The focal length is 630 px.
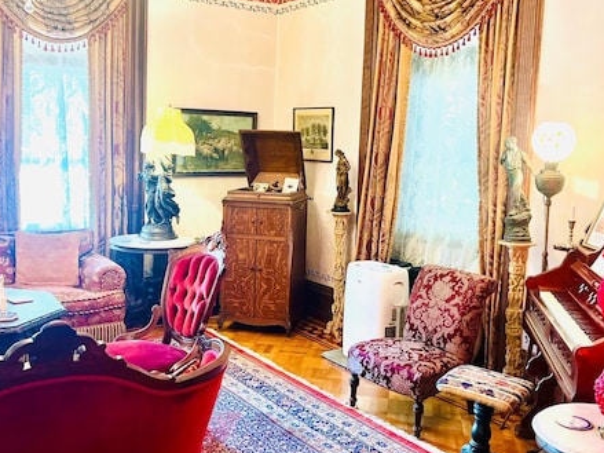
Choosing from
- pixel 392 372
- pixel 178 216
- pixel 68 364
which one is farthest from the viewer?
pixel 178 216

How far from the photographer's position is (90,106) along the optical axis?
17.4 ft

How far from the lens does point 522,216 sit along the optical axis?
12.5 ft

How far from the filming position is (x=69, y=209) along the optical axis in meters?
5.31

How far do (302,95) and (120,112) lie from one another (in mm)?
1743

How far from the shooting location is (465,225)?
4713 mm

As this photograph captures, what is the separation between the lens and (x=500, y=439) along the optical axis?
3.75 metres

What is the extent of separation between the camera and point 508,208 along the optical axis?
4226mm

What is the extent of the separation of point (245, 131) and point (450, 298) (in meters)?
2.63

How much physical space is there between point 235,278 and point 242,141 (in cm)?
128

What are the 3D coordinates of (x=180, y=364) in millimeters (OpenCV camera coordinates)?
(-508, 574, 2642)

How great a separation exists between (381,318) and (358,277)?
372 millimetres

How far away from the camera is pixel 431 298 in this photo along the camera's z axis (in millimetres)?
4099

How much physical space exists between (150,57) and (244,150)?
1196 millimetres

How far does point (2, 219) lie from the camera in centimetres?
502

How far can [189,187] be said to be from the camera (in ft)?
19.4

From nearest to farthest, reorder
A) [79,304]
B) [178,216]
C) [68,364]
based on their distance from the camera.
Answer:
1. [68,364]
2. [79,304]
3. [178,216]

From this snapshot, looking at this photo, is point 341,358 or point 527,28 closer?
point 527,28

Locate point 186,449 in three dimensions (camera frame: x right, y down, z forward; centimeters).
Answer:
(-40, 77, 220)

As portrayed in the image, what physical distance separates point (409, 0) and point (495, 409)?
3.20 m

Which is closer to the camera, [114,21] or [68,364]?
[68,364]

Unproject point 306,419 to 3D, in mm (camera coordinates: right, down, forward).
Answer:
(23, 1142, 3790)

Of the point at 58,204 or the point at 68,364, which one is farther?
the point at 58,204
